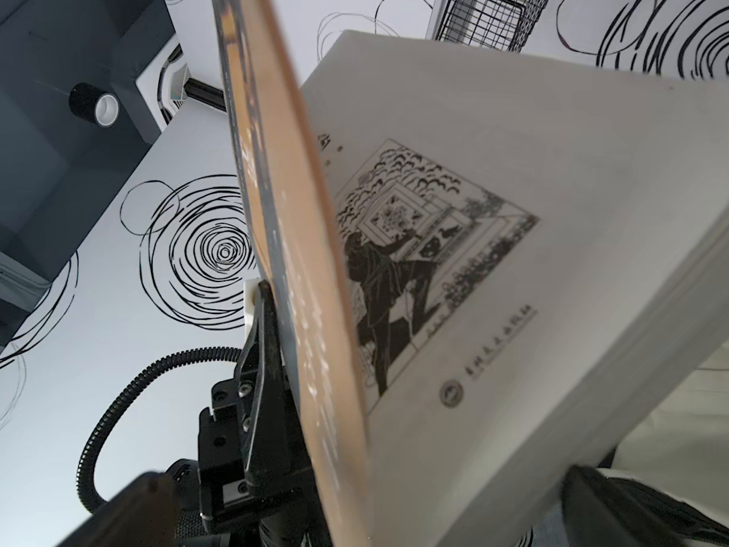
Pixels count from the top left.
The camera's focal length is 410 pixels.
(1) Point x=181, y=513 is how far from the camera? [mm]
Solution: 260
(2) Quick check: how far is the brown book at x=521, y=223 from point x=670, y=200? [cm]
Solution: 2.7
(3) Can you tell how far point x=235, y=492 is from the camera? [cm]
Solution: 20.0
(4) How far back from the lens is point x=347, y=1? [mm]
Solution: 639
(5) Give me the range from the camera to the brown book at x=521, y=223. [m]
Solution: 0.091
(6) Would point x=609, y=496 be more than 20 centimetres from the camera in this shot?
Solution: No.
